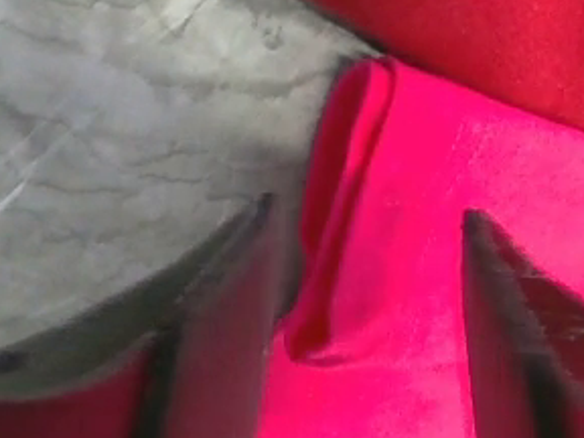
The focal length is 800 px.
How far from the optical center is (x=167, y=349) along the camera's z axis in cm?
8.5

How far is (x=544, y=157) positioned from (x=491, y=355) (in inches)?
4.05

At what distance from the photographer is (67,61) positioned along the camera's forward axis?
15.5cm

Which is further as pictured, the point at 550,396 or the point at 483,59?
the point at 483,59

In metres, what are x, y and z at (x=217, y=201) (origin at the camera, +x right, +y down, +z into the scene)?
(-0.016, -0.004, 0.178)

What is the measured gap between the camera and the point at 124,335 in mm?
90

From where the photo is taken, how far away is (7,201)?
15.9 centimetres

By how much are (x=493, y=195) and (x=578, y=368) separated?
0.111 m

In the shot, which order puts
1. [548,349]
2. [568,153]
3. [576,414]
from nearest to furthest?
[576,414] < [548,349] < [568,153]

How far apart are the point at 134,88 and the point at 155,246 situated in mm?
35

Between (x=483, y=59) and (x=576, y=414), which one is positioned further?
(x=483, y=59)

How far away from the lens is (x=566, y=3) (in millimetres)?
170

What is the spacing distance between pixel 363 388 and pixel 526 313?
122 millimetres

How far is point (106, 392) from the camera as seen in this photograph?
69 mm

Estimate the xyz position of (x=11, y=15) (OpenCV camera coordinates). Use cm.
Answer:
(-5.0, -3.7, 14.8)

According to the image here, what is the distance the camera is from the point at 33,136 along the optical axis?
157 mm

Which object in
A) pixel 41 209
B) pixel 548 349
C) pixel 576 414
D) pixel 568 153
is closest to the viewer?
pixel 576 414

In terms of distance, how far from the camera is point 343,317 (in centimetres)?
17.8

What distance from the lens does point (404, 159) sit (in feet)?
0.563

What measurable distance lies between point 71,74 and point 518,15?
3.62 inches

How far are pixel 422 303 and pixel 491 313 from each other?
0.301 feet

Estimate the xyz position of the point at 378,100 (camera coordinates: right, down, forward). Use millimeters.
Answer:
(18, -25, 167)
